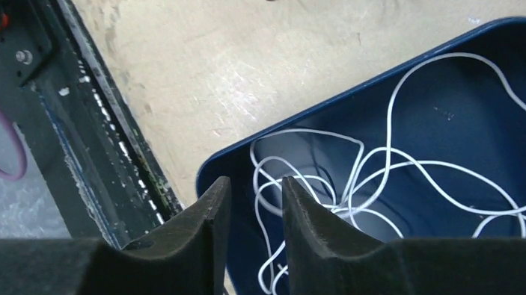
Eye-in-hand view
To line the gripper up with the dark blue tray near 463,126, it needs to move 4.6 inches to the right.
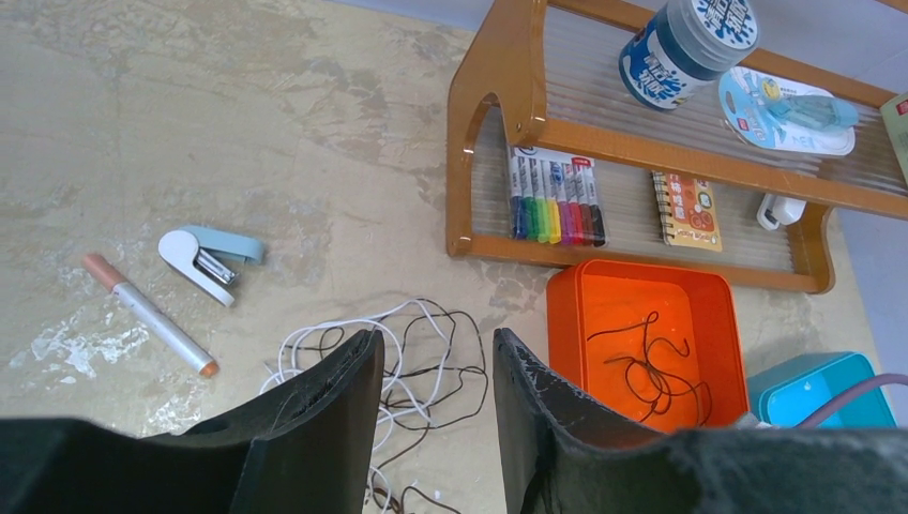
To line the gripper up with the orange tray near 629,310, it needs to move 7.4 inches to the right.
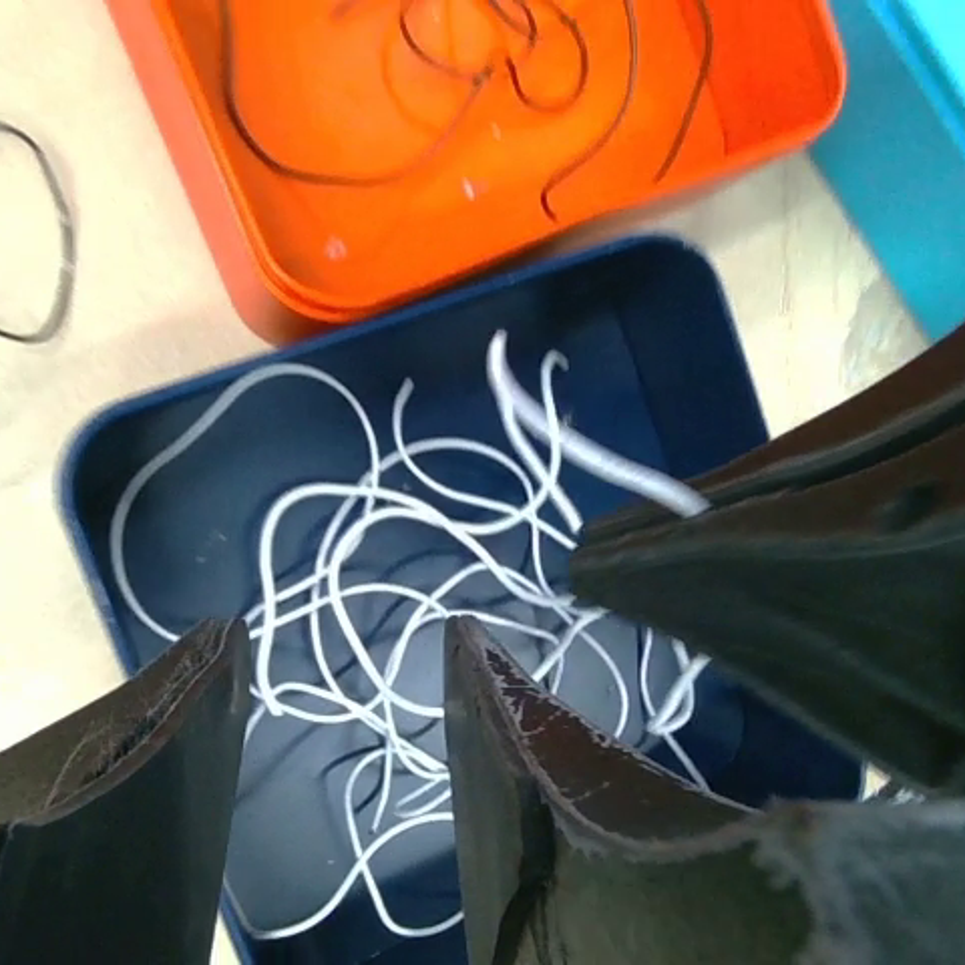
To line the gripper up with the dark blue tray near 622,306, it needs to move 3.4 inches to the right.
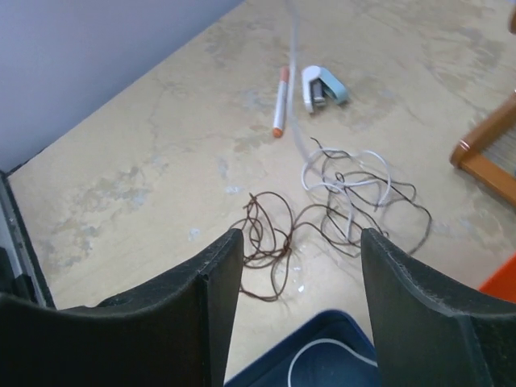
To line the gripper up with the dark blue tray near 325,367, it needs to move 0.8 inches to the right.
